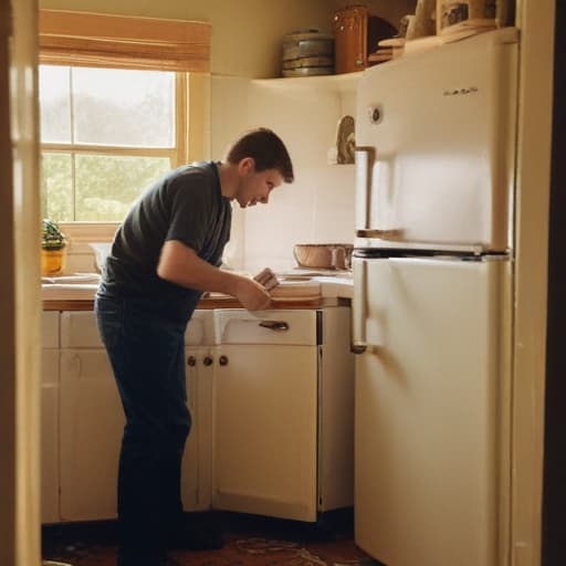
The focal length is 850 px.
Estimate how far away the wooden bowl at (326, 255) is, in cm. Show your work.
Endpoints: (293, 255), (351, 255)
True size ≈ 22.1 cm
Apparent size = 351 − 293 = 58 px
Depth = focal length × true size ÷ apparent size = 850 × 22.1 ÷ 58 = 323.9 cm
